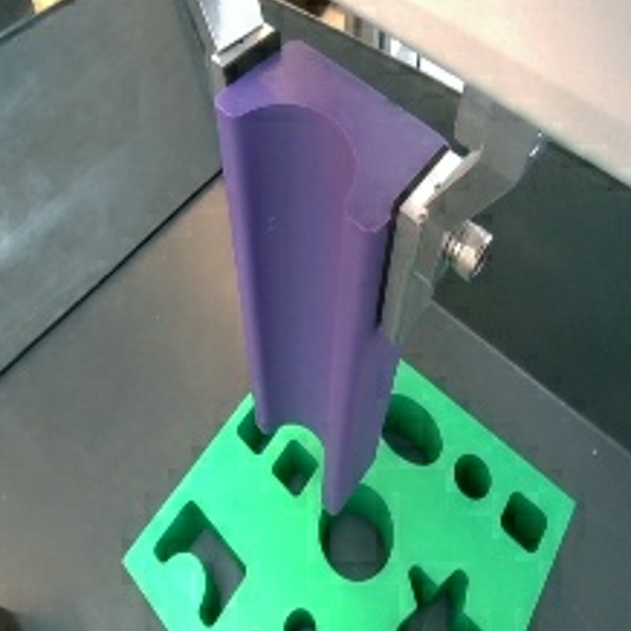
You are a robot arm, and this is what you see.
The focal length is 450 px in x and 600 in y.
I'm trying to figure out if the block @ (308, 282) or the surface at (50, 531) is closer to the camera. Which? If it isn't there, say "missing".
The block @ (308, 282).

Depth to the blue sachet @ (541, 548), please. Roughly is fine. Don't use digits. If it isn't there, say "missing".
missing

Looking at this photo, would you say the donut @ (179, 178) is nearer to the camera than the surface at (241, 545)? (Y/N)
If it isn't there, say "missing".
missing

